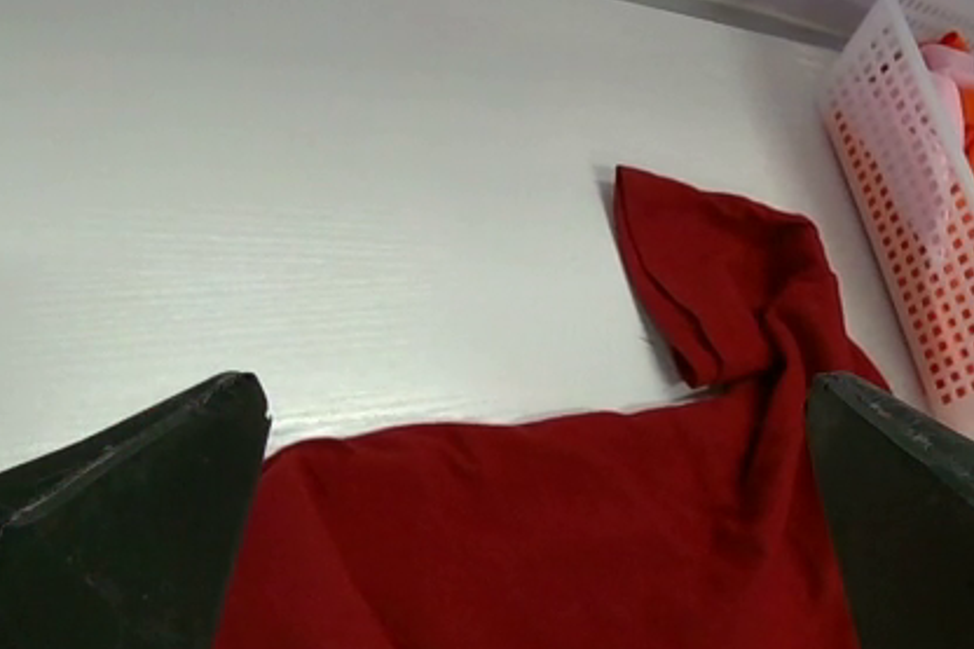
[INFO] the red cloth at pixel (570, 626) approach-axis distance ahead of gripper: 4.7cm
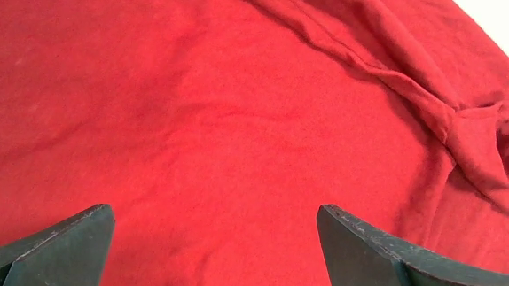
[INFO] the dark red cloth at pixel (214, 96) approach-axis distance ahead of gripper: 9.6cm
